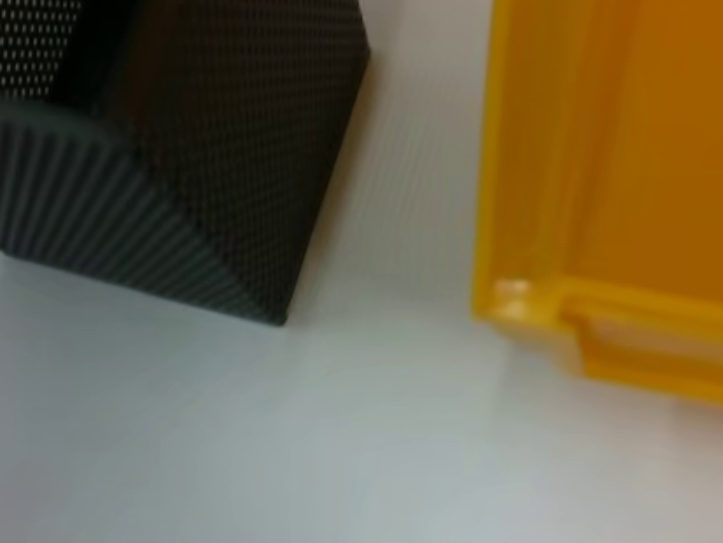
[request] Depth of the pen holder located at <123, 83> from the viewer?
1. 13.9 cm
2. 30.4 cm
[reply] 1.
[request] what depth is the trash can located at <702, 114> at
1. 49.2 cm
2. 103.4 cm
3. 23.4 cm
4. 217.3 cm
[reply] 3.
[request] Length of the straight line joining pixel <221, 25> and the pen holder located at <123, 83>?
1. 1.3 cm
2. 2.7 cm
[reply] 2.
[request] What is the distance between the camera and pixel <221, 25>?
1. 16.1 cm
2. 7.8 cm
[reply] 1.
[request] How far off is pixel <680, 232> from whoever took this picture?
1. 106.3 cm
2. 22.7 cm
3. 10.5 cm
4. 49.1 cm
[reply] 2.
